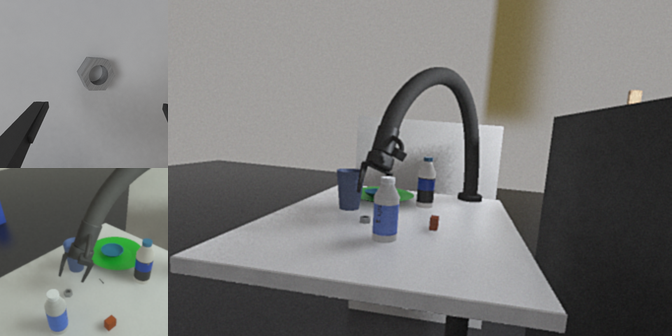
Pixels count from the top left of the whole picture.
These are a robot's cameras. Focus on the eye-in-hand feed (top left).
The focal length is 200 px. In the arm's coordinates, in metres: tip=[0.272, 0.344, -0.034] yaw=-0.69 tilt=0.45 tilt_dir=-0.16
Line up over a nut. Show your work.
Nut: pixel (104, 77)
Spot straight below the gripper: (78, 80)
Error right in the picture ≈ 0.021 m
Error up in the picture ≈ 0.003 m
Picture right, in the arm's axes = (cos(yaw), sin(yaw)) = (cos(-0.69), sin(-0.69)) = (0.771, -0.637)
Picture up, in the arm's axes = (-sin(yaw), cos(yaw)) = (0.637, 0.771)
Move = error right * picture right + error up * picture up = 0.021 * (0.771, -0.637) + 0.003 * (0.637, 0.771) = (0.018, -0.011) m
New position = tip + move = (0.272, 0.344) + (0.018, -0.011) = (0.290, 0.333) m
Length of the move = sqrt(0.018^2 + (-0.011)^2) = 0.021 m
Lined up to begin with (within 0.02 m)? 0.021 >= 0.02, so no
